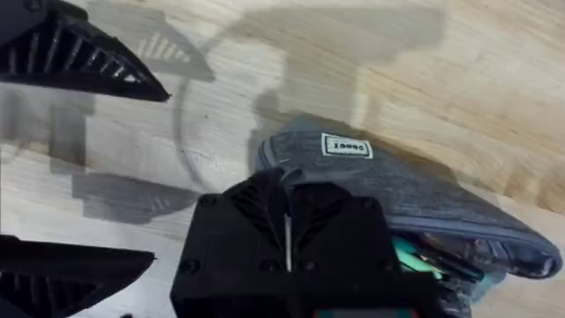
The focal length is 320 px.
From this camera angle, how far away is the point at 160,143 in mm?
276

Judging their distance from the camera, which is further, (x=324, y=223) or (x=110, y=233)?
(x=110, y=233)

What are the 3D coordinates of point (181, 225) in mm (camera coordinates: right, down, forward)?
(-96, 66, 297)

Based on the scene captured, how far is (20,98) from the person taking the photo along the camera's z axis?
263mm

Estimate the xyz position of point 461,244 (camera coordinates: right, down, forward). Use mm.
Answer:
(146, 75, 269)

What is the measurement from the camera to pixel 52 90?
262 millimetres

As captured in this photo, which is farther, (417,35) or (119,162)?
(119,162)

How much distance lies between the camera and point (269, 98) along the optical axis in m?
0.27

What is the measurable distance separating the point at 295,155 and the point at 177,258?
6.90 inches

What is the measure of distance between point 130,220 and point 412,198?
24.2 cm

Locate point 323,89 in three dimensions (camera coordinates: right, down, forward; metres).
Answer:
(0.031, -0.053, 0.267)

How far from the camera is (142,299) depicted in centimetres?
31.6

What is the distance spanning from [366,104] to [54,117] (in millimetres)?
261

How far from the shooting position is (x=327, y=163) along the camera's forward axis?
204mm

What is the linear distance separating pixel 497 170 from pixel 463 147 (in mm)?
40

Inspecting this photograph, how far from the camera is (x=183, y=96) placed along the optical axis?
0.873ft

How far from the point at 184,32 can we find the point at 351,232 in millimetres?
202

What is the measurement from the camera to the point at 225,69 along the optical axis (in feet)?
0.86

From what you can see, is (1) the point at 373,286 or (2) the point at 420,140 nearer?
(1) the point at 373,286

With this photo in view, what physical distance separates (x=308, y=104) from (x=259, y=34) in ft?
0.23

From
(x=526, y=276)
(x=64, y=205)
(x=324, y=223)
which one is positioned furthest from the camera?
(x=64, y=205)

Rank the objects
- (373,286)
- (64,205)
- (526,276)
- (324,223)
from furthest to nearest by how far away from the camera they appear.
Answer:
(64,205)
(526,276)
(324,223)
(373,286)

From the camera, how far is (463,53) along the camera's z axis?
26.2 cm
